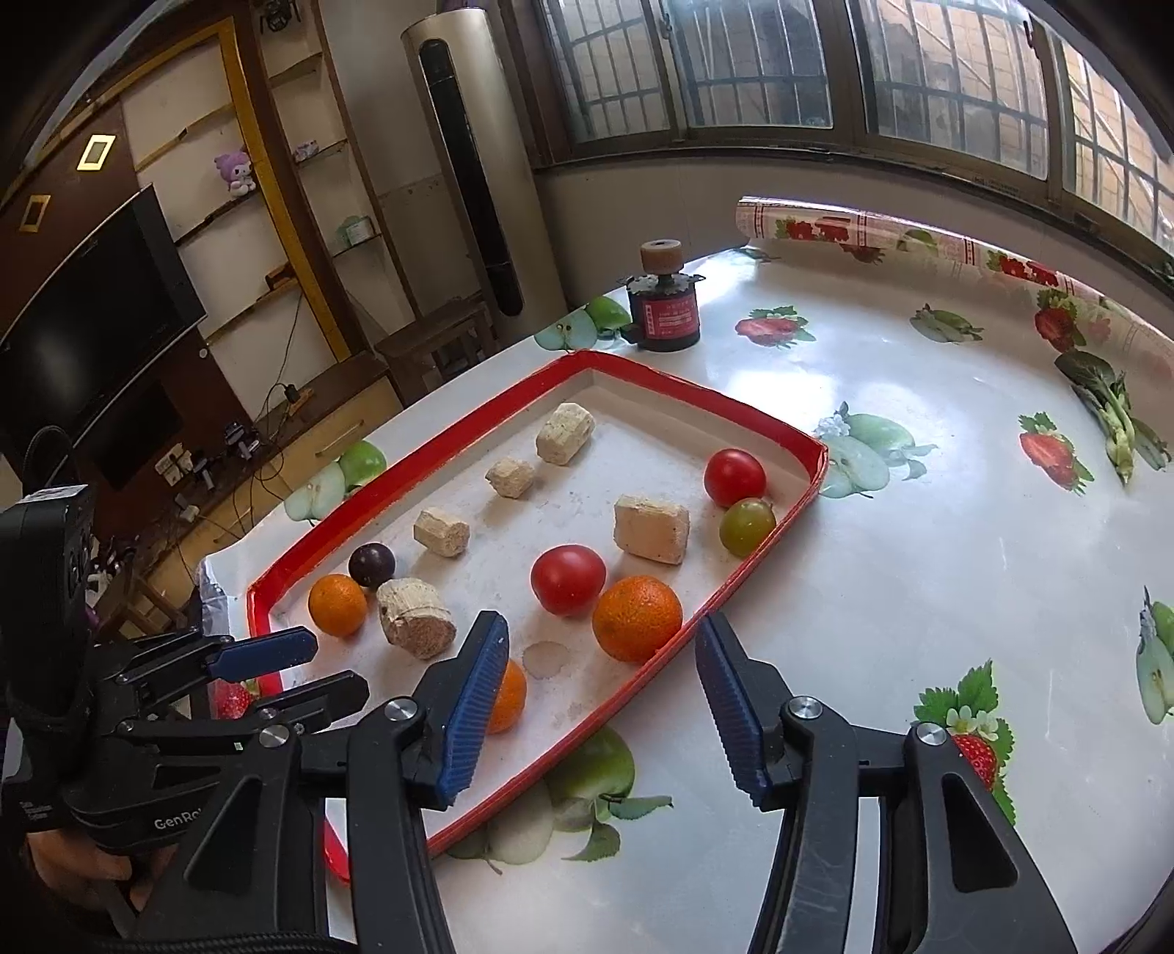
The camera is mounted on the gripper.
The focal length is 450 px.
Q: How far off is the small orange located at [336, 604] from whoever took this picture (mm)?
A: 206
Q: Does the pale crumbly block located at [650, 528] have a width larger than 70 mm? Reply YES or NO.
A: NO
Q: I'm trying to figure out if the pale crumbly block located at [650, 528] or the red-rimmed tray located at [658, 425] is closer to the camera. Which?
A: pale crumbly block
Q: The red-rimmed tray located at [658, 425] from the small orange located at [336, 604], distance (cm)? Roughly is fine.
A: 22
